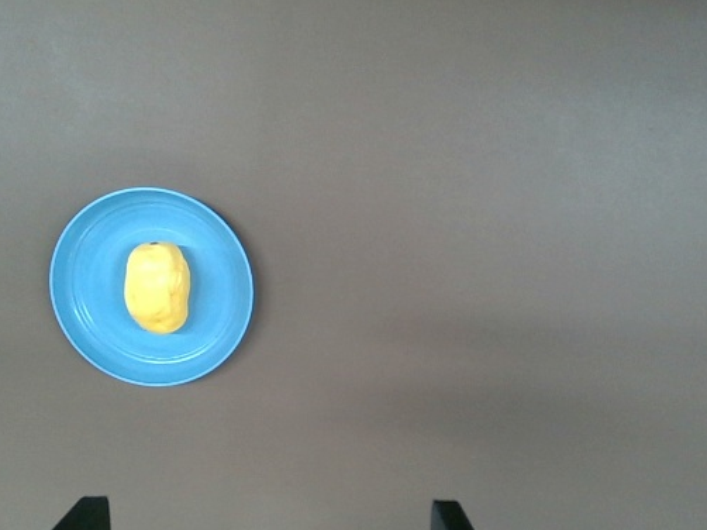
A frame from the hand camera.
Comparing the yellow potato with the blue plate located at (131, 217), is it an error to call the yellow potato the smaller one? no
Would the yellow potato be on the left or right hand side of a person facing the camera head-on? right
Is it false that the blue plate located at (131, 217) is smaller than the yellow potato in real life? yes
